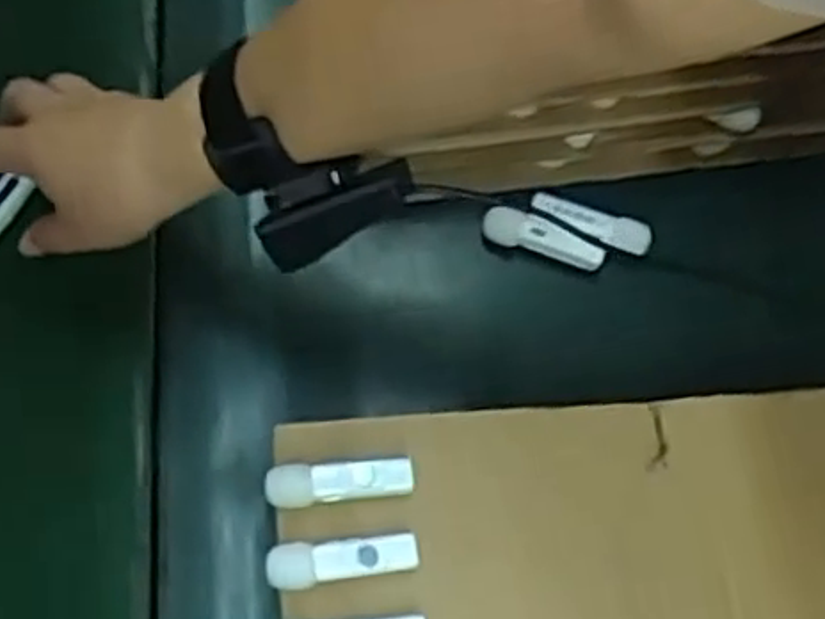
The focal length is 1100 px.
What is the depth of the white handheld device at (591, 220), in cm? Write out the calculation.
Endpoints: (530, 204), (652, 242)
Real span ~ 6.9 cm
Span in the image = sqrt((652 - 530)**2 + (242 - 204)**2) = 128 px
Distance = focal length * real span / span in the image = 1100 * 6.9 / 128 = 59.3 cm
